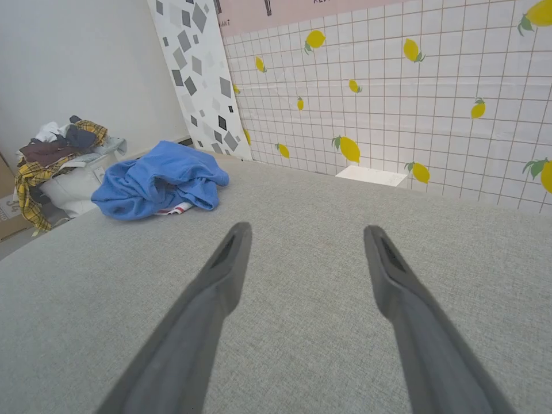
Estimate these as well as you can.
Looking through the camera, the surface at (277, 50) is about 1.005 meters away.
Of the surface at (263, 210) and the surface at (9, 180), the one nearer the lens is the surface at (263, 210).
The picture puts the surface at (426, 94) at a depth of 0.735 meters.
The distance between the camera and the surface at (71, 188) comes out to 1.382 meters.
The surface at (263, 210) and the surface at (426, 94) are 0.626 meters apart.
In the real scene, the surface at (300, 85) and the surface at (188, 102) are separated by 0.789 meters, point to point.
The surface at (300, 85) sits 1.012 meters from the camera.
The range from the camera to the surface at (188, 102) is 1.558 meters.
